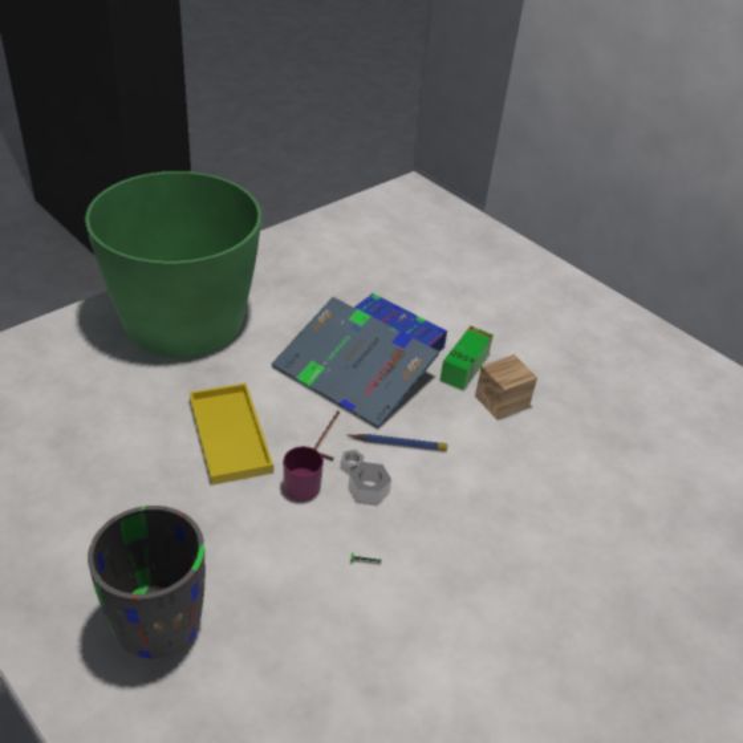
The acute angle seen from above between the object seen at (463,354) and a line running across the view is 61°.
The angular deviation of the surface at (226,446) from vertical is 90°.
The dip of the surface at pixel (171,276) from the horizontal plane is 85°.
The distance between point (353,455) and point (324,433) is 40 mm.
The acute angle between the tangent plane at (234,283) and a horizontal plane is 82°.
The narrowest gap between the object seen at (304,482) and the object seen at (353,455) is 24 mm.
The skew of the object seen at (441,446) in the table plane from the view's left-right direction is 5°.
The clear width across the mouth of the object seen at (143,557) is 71 mm.
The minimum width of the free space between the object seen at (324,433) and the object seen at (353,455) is 7 mm.
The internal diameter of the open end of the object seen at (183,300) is 158 mm.
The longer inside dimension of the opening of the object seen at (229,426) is 104 mm.
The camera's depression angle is 42°.
